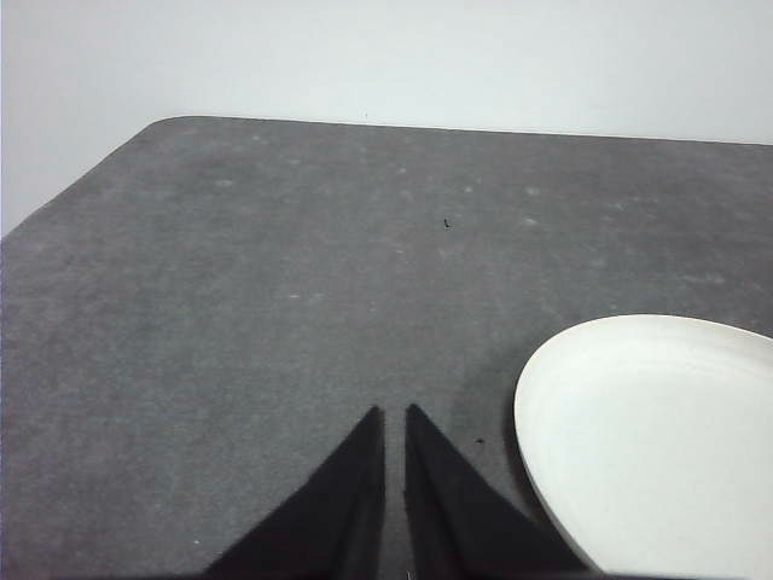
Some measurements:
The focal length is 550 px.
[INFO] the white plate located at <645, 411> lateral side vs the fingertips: right
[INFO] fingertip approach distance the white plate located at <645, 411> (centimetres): 15.2
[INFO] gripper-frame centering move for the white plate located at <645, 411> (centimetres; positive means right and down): 13.4, 9.5
